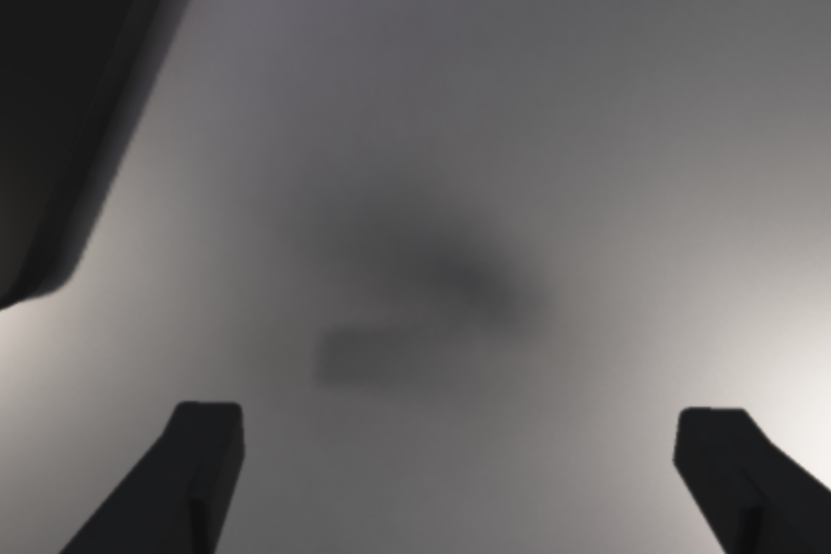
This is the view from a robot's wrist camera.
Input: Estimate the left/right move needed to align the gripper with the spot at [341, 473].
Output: Left 0.019 metres
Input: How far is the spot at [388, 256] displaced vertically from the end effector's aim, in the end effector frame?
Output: Up 0.017 metres
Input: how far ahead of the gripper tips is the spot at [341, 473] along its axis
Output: 0.020 metres
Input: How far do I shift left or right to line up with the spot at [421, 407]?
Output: Left 0.004 metres
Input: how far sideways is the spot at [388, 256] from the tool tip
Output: Left 0.011 metres
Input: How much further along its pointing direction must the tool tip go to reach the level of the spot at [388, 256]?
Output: 0.028 metres
